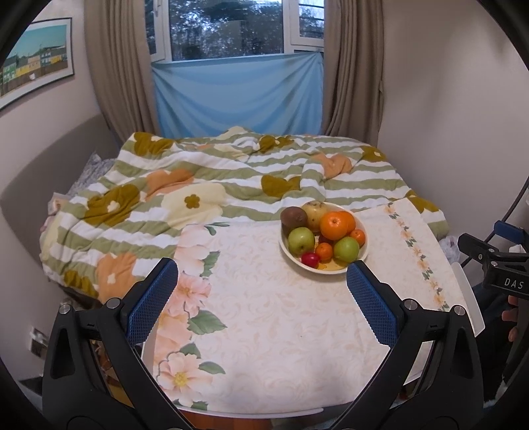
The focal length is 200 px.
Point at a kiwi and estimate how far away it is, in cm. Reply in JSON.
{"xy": [294, 217], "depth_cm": 39.1}
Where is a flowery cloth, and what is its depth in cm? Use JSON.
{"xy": [265, 335], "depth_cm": 28.4}
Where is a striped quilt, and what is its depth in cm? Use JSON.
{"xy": [107, 237], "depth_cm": 66.6}
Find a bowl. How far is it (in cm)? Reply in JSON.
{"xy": [333, 269], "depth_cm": 37.1}
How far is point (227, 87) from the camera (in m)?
1.34
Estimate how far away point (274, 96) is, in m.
1.41
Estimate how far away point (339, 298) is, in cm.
32.8
